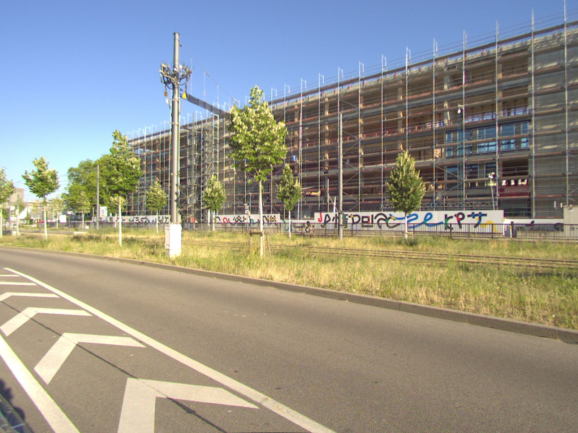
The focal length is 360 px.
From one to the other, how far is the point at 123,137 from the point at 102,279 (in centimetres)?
1216

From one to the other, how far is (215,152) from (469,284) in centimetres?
5951

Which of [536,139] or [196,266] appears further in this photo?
[536,139]

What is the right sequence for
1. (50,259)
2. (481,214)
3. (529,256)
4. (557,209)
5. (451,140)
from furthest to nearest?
(451,140) > (557,209) > (481,214) > (529,256) > (50,259)

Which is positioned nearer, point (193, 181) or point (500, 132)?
point (500, 132)

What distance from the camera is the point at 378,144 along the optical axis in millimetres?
48390

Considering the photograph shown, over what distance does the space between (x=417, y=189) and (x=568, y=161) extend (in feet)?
73.9

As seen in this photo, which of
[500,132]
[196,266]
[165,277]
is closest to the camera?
[165,277]

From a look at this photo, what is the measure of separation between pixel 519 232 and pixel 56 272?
35.8m

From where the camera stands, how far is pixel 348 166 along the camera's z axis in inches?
2047

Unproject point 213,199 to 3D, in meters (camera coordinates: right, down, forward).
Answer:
(-7.70, -1.64, 36.24)

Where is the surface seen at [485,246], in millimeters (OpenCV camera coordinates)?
(11020, 1672, 20764)

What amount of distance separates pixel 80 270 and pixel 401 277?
9.64 meters

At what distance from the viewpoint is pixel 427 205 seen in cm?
4341

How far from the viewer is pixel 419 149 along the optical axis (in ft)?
141

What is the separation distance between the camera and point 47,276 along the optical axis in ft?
31.7

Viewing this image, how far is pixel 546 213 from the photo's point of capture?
37075mm

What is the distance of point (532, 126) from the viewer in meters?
37.9

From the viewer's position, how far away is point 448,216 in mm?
35772

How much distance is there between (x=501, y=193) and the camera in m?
39.4

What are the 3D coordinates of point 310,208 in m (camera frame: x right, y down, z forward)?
(3.09, -1.16, 53.59)

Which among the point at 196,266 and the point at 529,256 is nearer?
the point at 196,266

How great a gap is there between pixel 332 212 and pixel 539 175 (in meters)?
24.0
